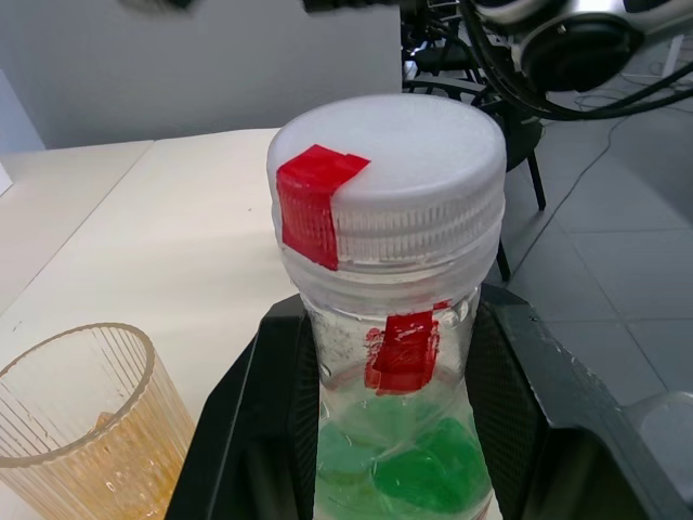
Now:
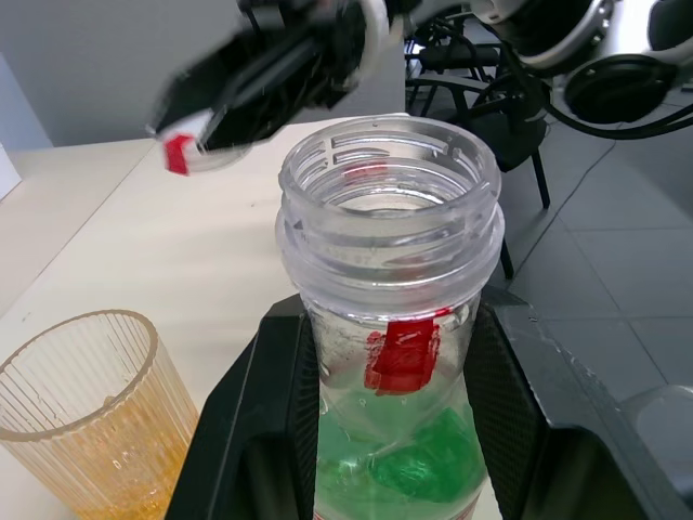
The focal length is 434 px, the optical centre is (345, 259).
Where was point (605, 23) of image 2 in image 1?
moved
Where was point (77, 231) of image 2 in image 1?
[70, 237]
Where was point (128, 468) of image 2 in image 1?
[122, 490]
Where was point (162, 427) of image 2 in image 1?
[159, 446]
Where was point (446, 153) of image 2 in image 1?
moved
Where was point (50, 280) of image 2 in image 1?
[42, 287]
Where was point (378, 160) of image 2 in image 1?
moved
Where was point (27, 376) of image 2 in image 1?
[17, 394]
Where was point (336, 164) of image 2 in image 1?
moved
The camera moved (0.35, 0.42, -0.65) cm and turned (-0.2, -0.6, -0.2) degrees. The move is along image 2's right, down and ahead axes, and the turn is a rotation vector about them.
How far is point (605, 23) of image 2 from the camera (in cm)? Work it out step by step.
In image 1: it moved, so can't triangulate
Estimated depth ≈ 24.5 cm
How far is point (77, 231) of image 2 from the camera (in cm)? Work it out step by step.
In image 1: (70, 237)
Lens distortion: small
Corrected for the turn = (70, 237) rotated by (0.2, 0.6, 0.2) degrees = (76, 235)
Parallax in y = 235 - 231 = 4 px, too small to triangulate
Estimated depth ≈ 45.9 cm
